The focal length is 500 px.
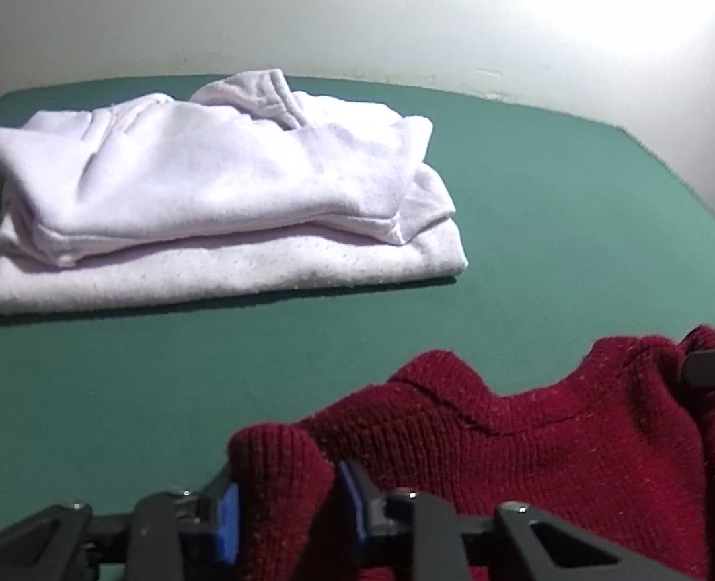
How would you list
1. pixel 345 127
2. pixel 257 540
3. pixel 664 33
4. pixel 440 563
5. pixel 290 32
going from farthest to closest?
pixel 664 33 → pixel 290 32 → pixel 345 127 → pixel 257 540 → pixel 440 563

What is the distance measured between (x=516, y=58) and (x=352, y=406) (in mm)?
528

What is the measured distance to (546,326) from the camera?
0.255 m

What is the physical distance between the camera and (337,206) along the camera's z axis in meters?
0.238

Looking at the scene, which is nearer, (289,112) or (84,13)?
(289,112)

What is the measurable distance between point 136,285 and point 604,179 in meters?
0.427

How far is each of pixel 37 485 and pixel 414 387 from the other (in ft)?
0.455

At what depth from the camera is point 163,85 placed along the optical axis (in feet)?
1.388

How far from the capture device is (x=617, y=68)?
569 mm

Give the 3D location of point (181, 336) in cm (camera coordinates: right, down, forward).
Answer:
(-7.4, 1.9, 20.2)

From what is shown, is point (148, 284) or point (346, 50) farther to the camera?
point (346, 50)

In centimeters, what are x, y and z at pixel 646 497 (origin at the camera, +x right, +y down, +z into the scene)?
(12.7, 8.3, 17.7)

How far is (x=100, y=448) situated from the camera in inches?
6.10

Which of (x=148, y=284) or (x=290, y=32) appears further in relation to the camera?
(x=290, y=32)

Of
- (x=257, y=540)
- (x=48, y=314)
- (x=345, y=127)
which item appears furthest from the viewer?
(x=345, y=127)

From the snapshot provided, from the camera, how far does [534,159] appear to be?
43.3 cm

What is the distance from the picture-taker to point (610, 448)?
7.70 inches

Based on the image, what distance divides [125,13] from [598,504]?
522 mm

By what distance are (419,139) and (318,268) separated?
0.110m

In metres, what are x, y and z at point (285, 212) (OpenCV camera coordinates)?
(-0.033, -0.037, 0.231)

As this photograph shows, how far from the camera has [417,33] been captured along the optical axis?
19.39 inches

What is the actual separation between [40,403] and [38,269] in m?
0.065

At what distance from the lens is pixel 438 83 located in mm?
537
